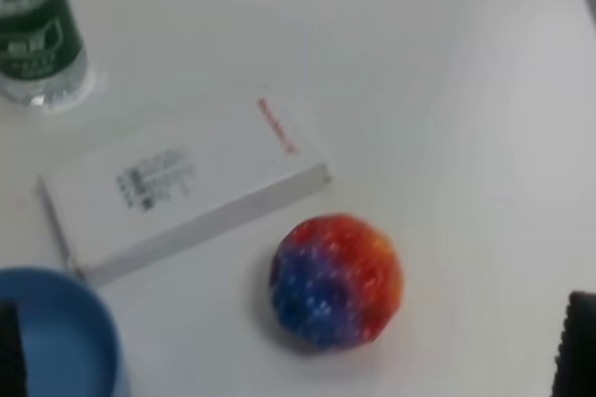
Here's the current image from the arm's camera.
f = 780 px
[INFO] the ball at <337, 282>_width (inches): 2.6
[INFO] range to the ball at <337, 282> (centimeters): 37.7
